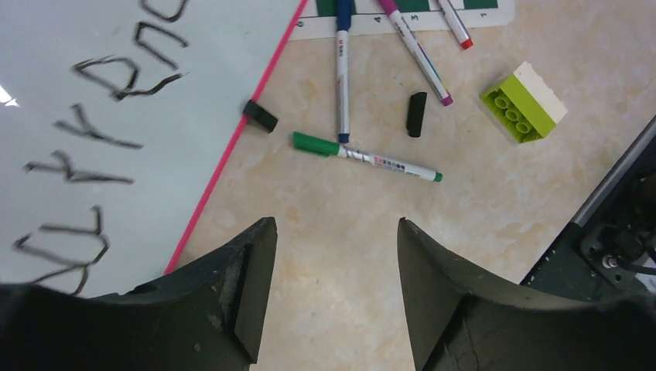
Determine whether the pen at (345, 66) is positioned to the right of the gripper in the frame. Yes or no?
Yes.

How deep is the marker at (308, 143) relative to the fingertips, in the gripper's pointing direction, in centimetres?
Looks like 13.2 centimetres.

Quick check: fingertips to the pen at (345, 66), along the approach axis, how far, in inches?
The pen at (345, 66): 7.5 inches.

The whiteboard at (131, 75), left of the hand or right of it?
Confirmed: left.

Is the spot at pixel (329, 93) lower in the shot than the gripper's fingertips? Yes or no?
No.

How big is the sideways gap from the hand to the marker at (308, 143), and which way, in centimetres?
2.2 centimetres left.

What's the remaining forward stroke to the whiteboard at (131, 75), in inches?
Approximately 3.7 inches.

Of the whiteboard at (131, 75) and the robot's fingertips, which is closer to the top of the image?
The whiteboard at (131, 75) is nearer the top of the image than the robot's fingertips.

